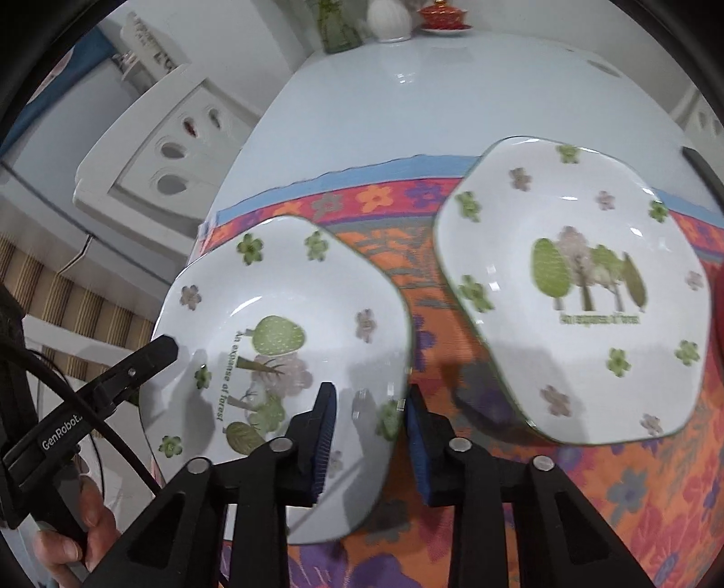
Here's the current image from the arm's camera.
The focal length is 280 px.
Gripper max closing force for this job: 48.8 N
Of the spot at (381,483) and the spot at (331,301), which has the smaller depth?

the spot at (381,483)

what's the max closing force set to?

The max closing force is set to 48.8 N.

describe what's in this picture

A black gripper is at a white table with a colorful floral cloth and two white dishes printed with green trees and flowers, with white chairs to the left.

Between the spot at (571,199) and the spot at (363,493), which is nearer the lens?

the spot at (363,493)

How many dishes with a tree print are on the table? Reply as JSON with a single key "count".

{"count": 2}

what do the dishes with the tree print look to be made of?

Glazed ceramic or similar

